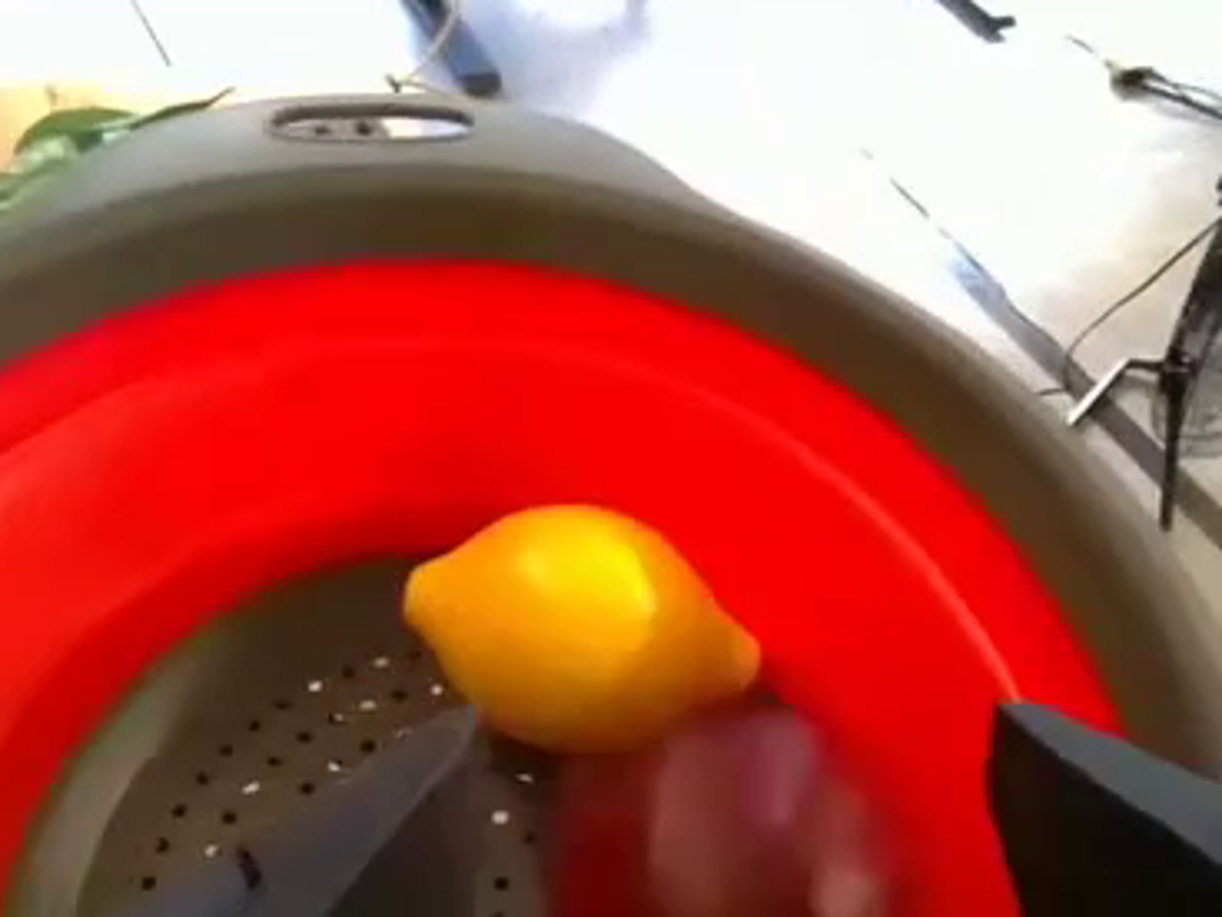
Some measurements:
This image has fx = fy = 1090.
### In a top-to-bottom list of what's in the photo, would the blurred dark red fruit at 735,875 be placed ahead of the yellow lemon?
no

### A curtain is raised over the photo from its bottom edge. Which of the blurred dark red fruit at 735,875 or the yellow lemon gets covered first?
the blurred dark red fruit

